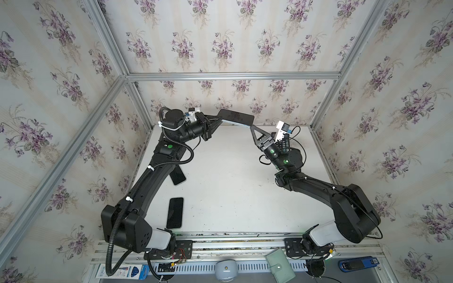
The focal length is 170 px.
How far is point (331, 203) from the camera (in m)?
0.46
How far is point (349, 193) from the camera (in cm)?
49.6
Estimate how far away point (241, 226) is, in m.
0.81
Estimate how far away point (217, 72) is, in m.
1.02
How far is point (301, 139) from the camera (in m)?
1.18
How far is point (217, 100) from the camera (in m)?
1.15
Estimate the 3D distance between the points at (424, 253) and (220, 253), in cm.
72.9
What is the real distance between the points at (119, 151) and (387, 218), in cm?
130.6
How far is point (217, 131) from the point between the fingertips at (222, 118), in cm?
6.1
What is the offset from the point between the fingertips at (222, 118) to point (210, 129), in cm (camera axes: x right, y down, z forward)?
-4.5, 5.0, -4.9
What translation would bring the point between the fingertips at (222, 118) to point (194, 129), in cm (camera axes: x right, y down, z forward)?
-9.8, 5.2, -7.3
